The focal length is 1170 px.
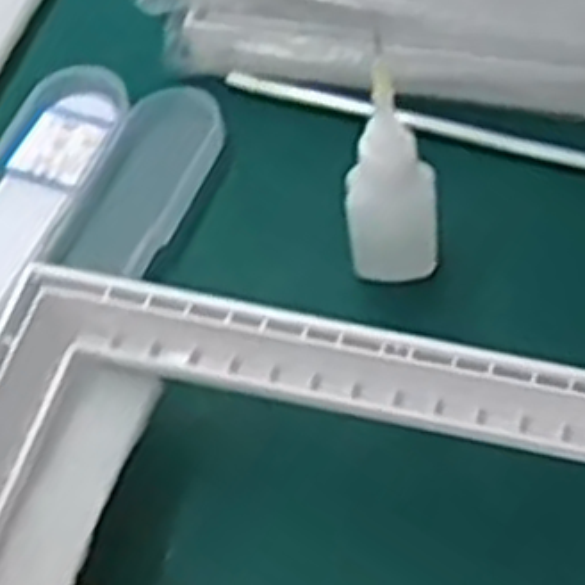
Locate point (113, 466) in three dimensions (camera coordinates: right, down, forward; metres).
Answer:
(-0.063, 0.062, 0.421)

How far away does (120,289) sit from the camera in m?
0.421

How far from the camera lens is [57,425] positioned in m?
0.422

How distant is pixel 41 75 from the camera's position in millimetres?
558

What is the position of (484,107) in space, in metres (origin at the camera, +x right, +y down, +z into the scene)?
(0.086, -0.082, 0.529)

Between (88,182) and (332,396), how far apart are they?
0.175 metres

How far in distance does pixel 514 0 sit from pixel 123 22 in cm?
17.7

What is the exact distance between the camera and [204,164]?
52.8 cm

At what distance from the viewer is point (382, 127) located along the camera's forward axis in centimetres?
43.6

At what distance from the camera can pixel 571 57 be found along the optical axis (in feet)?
1.644

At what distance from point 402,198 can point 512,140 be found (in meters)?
0.093

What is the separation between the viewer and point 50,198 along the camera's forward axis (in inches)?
20.94

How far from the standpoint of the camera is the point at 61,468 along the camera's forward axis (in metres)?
0.416

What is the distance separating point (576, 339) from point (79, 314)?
0.678ft

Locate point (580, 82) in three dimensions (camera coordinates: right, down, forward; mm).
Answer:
(125, -90, 510)

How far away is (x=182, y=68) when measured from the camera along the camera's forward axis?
0.558 metres
